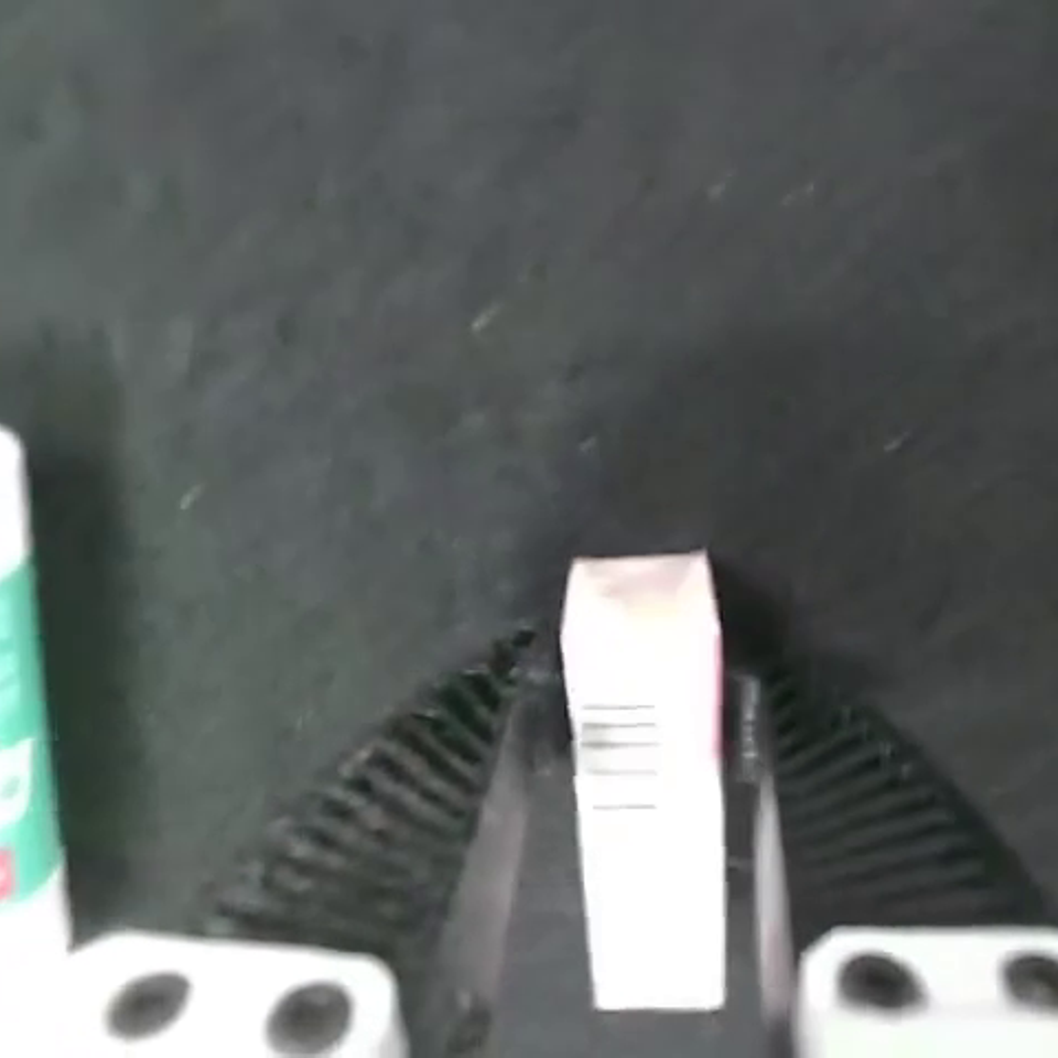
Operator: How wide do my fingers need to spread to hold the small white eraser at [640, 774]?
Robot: 1.7 cm.
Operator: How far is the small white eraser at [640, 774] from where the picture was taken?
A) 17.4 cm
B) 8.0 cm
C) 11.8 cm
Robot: C
